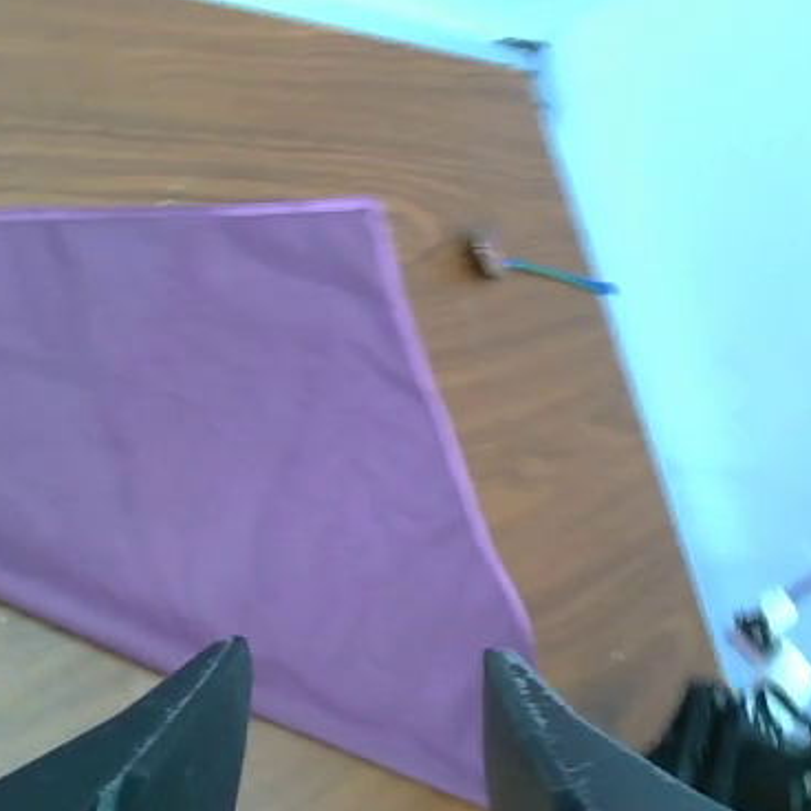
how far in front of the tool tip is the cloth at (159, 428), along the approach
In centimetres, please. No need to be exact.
Approx. 24 centimetres.
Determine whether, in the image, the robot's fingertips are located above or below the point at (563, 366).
Below.
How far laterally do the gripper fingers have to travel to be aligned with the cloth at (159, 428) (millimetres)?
117 millimetres to the left.
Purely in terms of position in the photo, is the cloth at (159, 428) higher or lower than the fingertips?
Higher.
